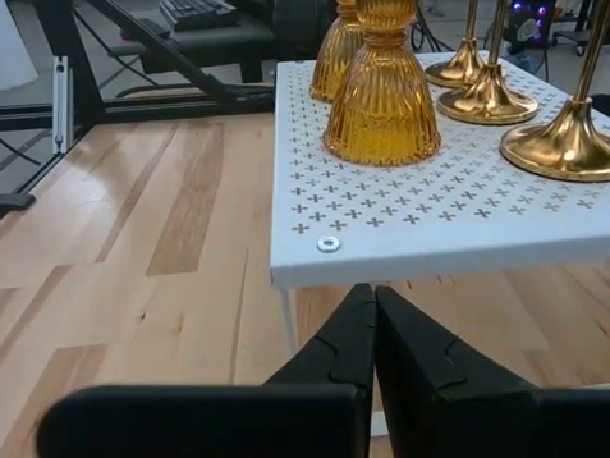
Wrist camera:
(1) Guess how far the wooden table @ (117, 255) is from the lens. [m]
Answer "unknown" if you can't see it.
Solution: 0.404m
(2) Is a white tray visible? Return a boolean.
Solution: true
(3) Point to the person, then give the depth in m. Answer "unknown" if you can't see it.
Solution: unknown
